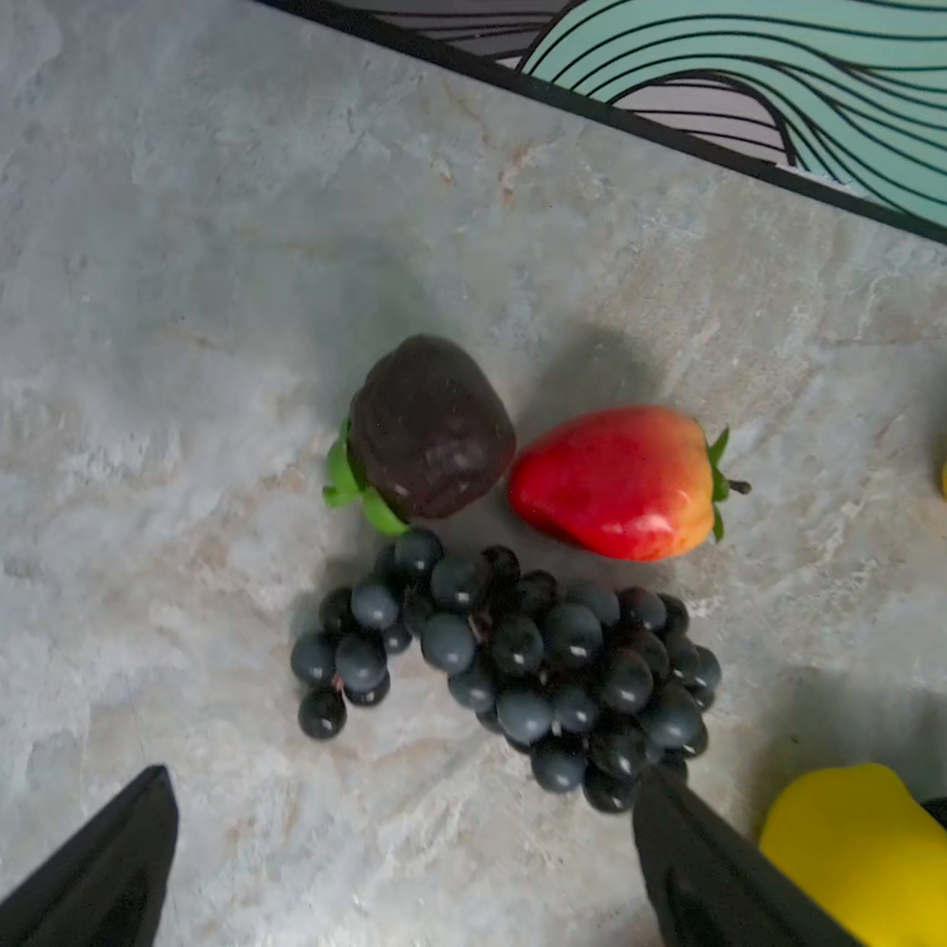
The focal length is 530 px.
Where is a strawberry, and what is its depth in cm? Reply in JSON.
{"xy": [617, 484], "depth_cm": 19.2}
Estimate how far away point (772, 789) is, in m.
0.244
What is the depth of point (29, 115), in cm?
20.5
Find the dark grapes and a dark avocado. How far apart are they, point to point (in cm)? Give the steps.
Dark grapes: pixel (518, 648), depth ≈ 16.9 cm
Dark avocado: pixel (428, 427), depth ≈ 16.7 cm
Difference across the image ≈ 7.2 cm
Depth difference = 16.9 − 16.7 = 0.2 cm
Total distance = √(difference across the image² + depth difference²) = √(7.2² + 0.2²) = 7.2 cm
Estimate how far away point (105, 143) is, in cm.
21.0
